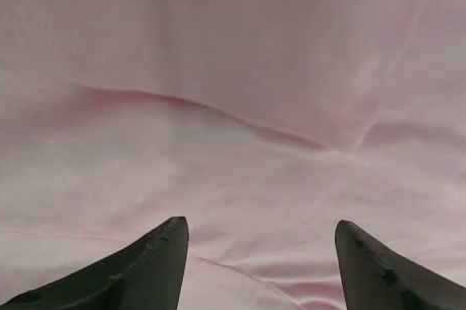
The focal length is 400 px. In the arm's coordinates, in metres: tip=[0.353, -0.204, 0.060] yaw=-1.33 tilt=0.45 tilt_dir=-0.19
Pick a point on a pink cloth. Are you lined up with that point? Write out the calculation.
Pink cloth: at (65, 163)
Going straight down, the gripper lands at: (244, 177)
Error right in the picture ≈ -0.078 m
Error up in the picture ≈ 0.013 m
Picture right, in the arm's axes = (cos(yaw), sin(yaw)) = (cos(-1.33), sin(-1.33)) = (0.238, -0.971)
Picture up, in the arm's axes = (-sin(yaw), cos(yaw)) = (0.971, 0.238)
Move = error right × picture right + error up × picture up = -0.078 × (0.238, -0.971) + 0.013 × (0.971, 0.238) = (-0.006, 0.079) m
New position = tip + move = (0.353, -0.204) + (-0.006, 0.079) = (0.347, -0.125) m
Distance to move = √((-0.006)² + 0.079²) = 0.079 m
Lined up (within 0.02 m)? 0.079 ≥ 0.02, so no
